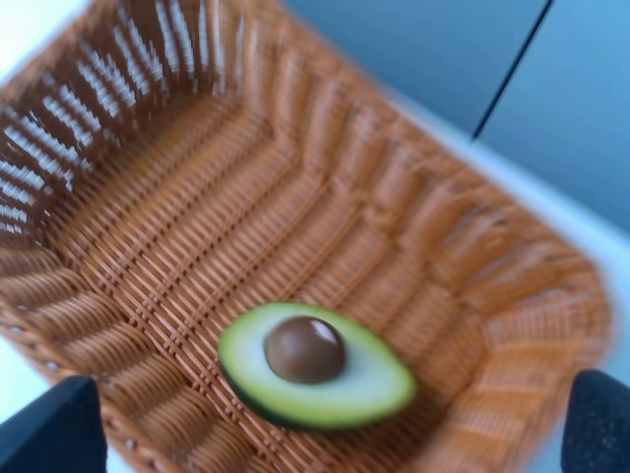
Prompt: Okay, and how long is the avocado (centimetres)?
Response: Approx. 9.0 centimetres

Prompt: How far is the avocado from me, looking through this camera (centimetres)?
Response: Approx. 26.3 centimetres

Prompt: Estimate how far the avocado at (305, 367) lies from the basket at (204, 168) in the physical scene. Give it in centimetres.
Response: Approx. 14.1 centimetres

